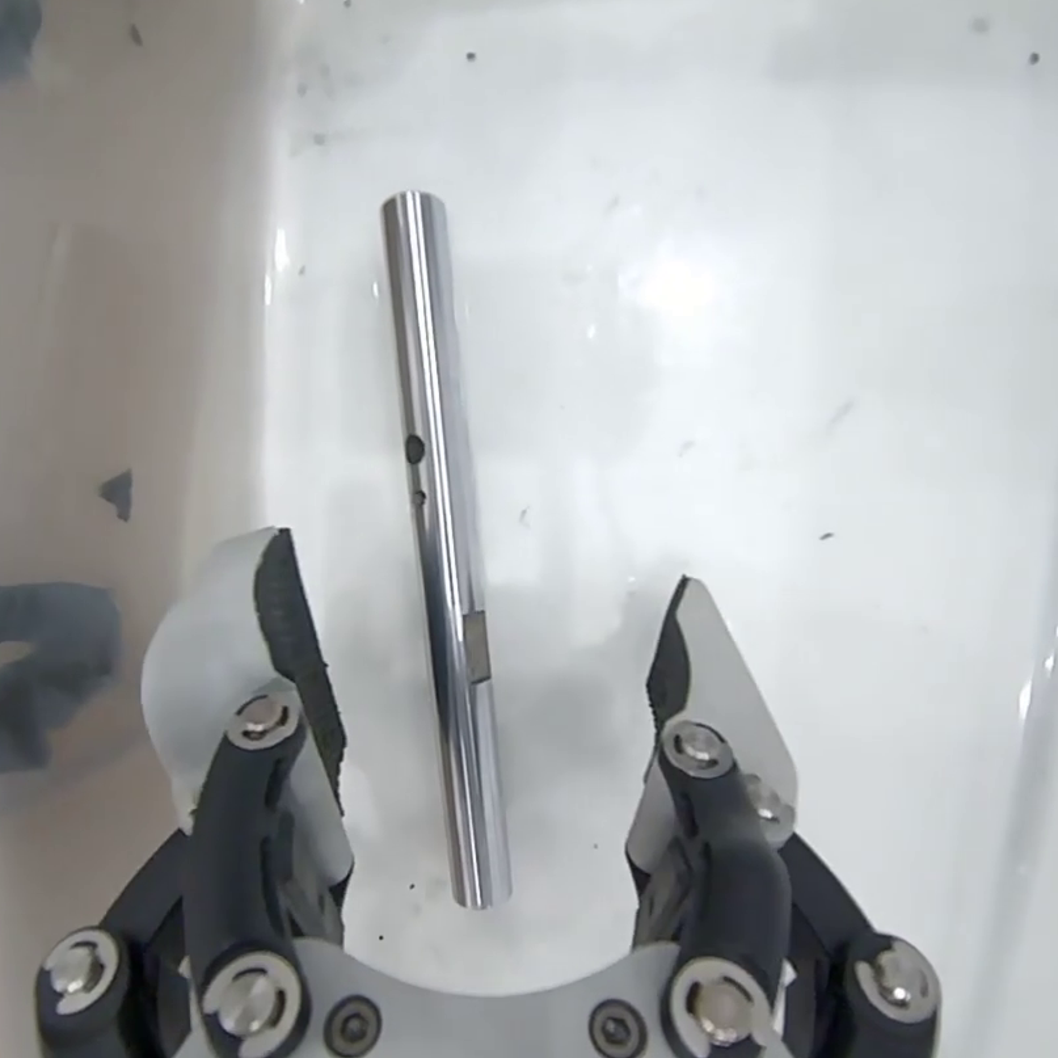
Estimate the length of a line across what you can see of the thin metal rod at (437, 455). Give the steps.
Real span ≈ 16.4 cm
Endpoints: (409, 192), (487, 908)
Span in pixels = √((487 - 409)² + (908 - 192)²) = 720 px
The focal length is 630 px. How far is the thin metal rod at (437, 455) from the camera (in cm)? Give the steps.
Depth = focal length × real span / span in pixels = 630 × 16.4 / 720 = 14.3 cm
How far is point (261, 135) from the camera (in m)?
0.138
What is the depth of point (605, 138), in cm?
12.7
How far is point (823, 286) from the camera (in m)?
0.124
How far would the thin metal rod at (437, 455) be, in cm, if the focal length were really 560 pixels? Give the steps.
Depth = focal length × real span / span in pixels = 560 × 16.4 / 720 = 12.8 cm
